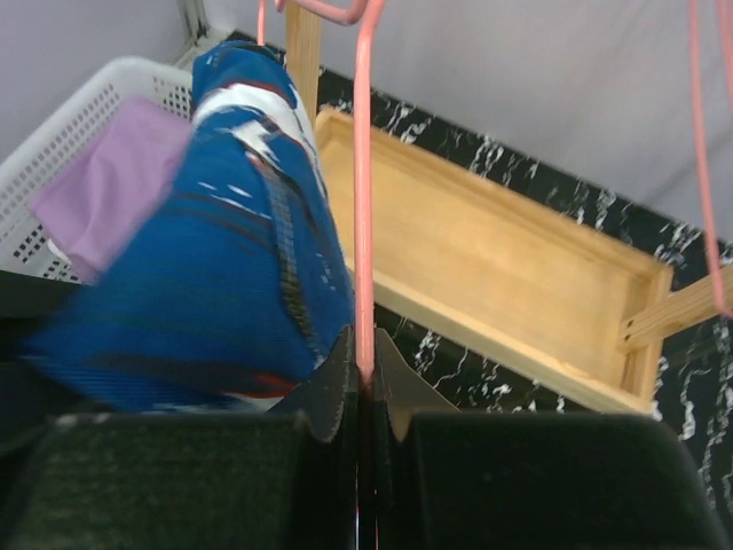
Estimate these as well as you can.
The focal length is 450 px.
<question>From the camera, how far is pixel (81, 141)?</question>
<answer>Pixel (81, 141) sits about 57.3 centimetres away.</answer>
<question>Of pixel (590, 195) and pixel (147, 194), which sits deeper in the scene?</question>
<answer>Looks like pixel (590, 195).</answer>
<question>What is the depth value of pixel (129, 173)?</question>
<answer>That's 56.0 centimetres.</answer>
